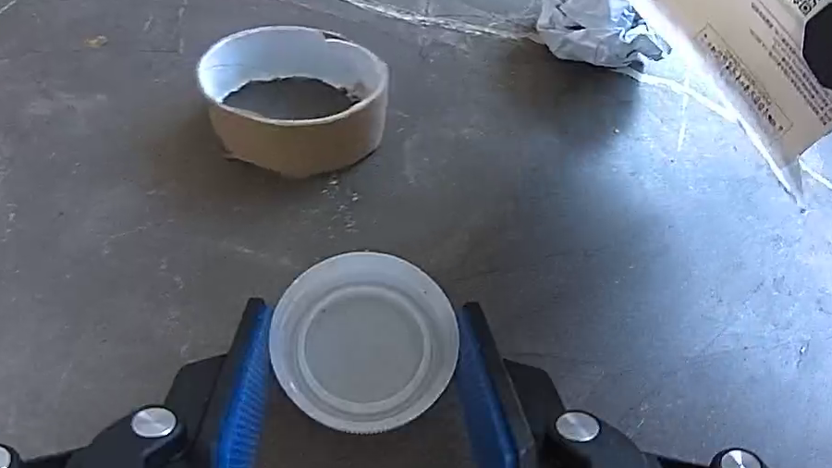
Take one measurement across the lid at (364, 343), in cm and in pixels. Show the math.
Real span ~ 4.1 cm
Edge pixels: (364, 252), (364, 433)
Span in the image = 433 - 252 = 181 px
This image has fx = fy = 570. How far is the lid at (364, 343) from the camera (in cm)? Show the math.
Distance from the camera = focal length * real span / span in the image = 570 * 4.1 / 181 = 12.9 cm
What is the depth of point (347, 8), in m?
0.214
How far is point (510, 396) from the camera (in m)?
0.088
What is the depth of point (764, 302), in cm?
14.3
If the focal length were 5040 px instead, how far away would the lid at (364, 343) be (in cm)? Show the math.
Distance from the camera = focal length * real span / span in the image = 5040 * 4.1 / 181 = 114.2 cm
